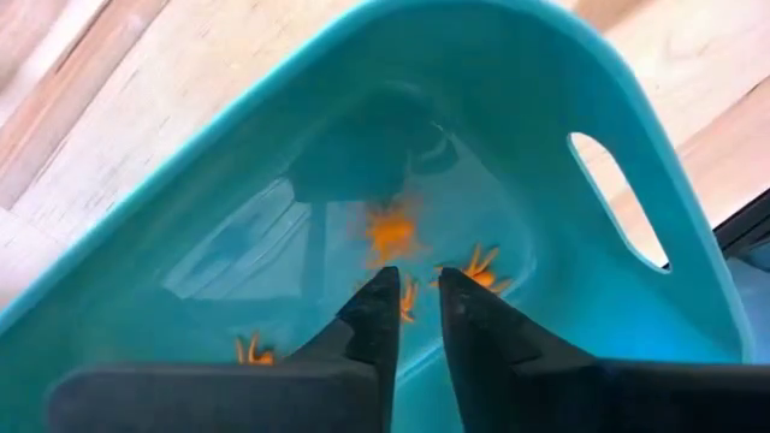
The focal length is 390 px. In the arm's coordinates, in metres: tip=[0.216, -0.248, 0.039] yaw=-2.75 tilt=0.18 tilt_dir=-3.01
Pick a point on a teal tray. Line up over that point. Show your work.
Teal tray: at (626, 143)
Spot straight below the gripper: (393, 223)
Offset right in the image ≈ 0.031 m
Offset up in the image ≈ 0.044 m
Image right, in the arm's axes = (cos(yaw), sin(yaw)) = (cos(-2.75), sin(-2.75)) = (-0.924, -0.382)
Image up, in the arm's axes = (-sin(yaw), cos(yaw)) = (0.382, -0.924)
Move = offset right × image right + offset up × image up = 0.031 × (-0.924, -0.382) + 0.044 × (0.382, -0.924) = (-0.012, -0.052) m
Target = tip + move = (0.216, -0.248) + (-0.012, -0.052) = (0.204, -0.300) m
Length of the move = √((-0.012)² + (-0.052)²) = 0.053 m
Already lined up (within 0.02 m)? 0.053 ≥ 0.02, so no
